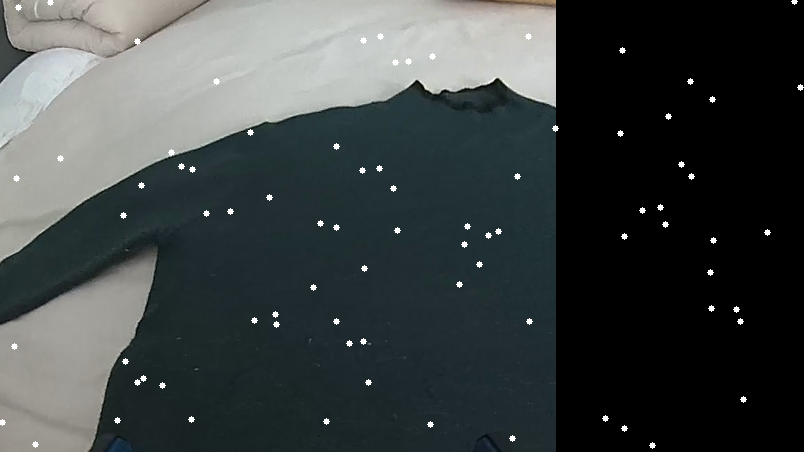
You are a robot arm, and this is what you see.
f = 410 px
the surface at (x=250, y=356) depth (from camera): 0.209 meters
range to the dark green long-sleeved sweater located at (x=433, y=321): 0.195 meters
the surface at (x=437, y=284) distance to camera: 0.210 meters
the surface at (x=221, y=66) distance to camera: 0.661 meters
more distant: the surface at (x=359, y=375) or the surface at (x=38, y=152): The surface at (x=38, y=152)
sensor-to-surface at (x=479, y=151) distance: 0.283 meters
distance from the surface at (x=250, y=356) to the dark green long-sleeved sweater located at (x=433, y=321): 0.097 meters
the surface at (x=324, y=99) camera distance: 0.468 meters
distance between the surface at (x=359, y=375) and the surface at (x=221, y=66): 0.602 meters
